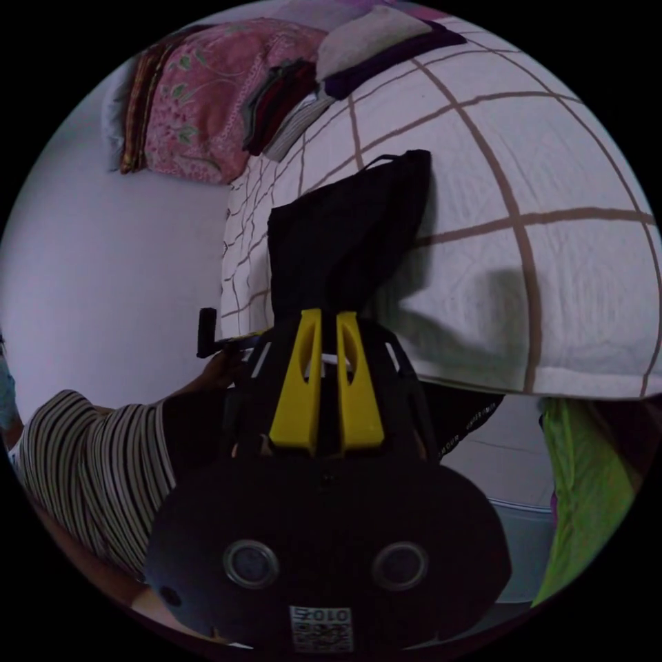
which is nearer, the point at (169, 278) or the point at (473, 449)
The point at (473, 449)
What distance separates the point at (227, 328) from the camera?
Approx. 122.9 centimeters
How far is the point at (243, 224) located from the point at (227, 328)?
Approx. 70.0 centimeters
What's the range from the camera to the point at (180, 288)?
Approx. 109.2 centimeters
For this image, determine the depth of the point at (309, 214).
Approx. 39.4 centimeters
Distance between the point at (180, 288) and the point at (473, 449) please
Approx. 221.1 centimeters
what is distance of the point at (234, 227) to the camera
Approx. 117.6 centimeters
